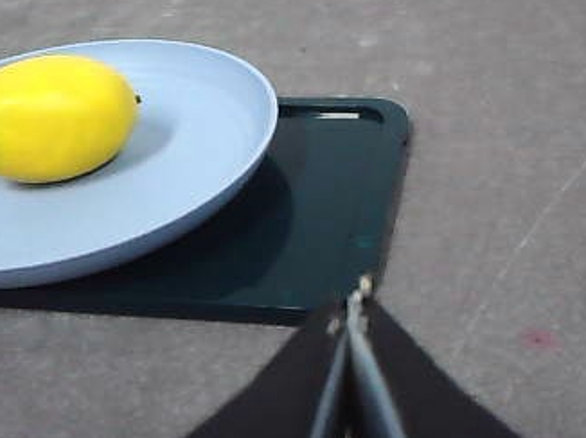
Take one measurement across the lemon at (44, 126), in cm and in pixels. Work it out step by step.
True size ≈ 5.6 cm
Edge pixels: (44, 56), (44, 182)
Size in pixels = 182 − 56 = 126 px
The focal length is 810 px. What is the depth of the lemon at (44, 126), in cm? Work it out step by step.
Distance from the camera = focal length × true size / size in pixels = 810 × 5.6 / 126 = 36.0 cm
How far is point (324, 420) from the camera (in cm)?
9.5
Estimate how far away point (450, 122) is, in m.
0.417
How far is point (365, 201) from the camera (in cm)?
35.3
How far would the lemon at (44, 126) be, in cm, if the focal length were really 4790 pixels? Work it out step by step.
Distance from the camera = focal length × true size / size in pixels = 4790 × 5.6 / 126 = 212.9 cm
